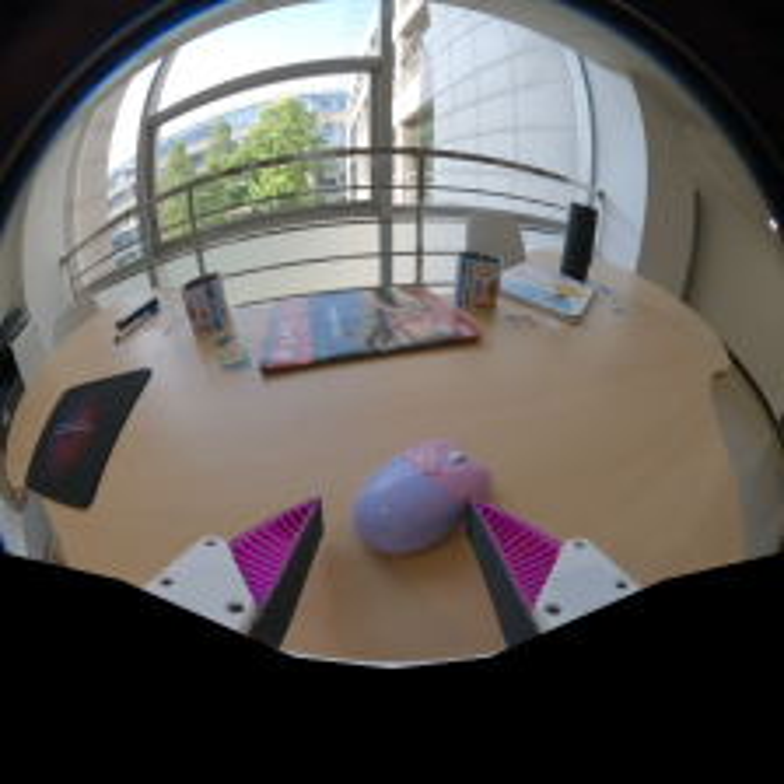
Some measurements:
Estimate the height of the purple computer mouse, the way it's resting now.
4.1 centimeters
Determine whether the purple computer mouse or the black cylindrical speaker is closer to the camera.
The purple computer mouse
